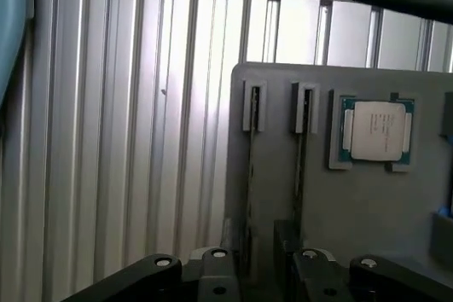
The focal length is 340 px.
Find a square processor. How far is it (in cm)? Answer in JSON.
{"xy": [374, 127], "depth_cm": 23.9}
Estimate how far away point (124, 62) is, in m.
0.253
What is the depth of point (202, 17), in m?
0.252
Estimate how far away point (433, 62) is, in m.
0.256
